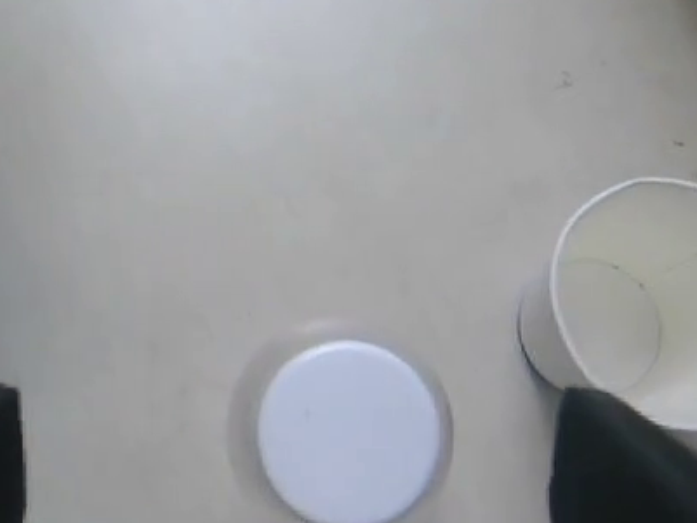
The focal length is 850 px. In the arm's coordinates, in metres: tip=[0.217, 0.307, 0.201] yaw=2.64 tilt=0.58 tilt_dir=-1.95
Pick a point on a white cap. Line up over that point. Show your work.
White cap: pixel (348, 433)
Where the gripper would land: (310, 433)
Offset right in the picture ≈ 0.008 m
Offset up in the picture ≈ 0.001 m
Picture right, in the arm's axes = (cos(yaw), sin(yaw)) = (cos(2.64), sin(2.64)) = (-0.877, 0.481)
Picture up, in the arm's axes = (-sin(yaw), cos(yaw)) = (-0.481, -0.877)
Move = offset right × picture right + offset up × picture up = 0.008 × (-0.877, 0.481) + 0.001 × (-0.481, -0.877) = (-0.007, 0.003) m
Goal = tip + move = (0.217, 0.307) + (-0.007, 0.003) = (0.210, 0.310) m
Distance to move = √((-0.007)² + 0.003²) = 0.008 m
Lined up already (within 0.02 m)? 0.008 < 0.02, so yes
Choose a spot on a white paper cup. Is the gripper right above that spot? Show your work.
White paper cup: pixel (677, 304)
Where the gripper would land: (310, 433)
Offset right in the picture ≈ 0.130 m
Offset up in the picture ≈ 0.046 m
Picture right, in the arm's axes = (cos(yaw), sin(yaw)) = (cos(2.64), sin(2.64)) = (-0.877, 0.481)
Picture up, in the arm's axes = (-sin(yaw), cos(yaw)) = (-0.481, -0.877)
Move = offset right × picture right + offset up × picture up = 0.130 × (-0.877, 0.481) + 0.046 × (-0.481, -0.877) = (-0.136, 0.022) m
Goal = tip + move = (0.217, 0.307) + (-0.136, 0.022) = (0.081, 0.329) m
Distance to move = √((-0.136)² + 0.022²) = 0.138 m
Lined up (within 0.02 m)? 0.138 ≥ 0.02, so no
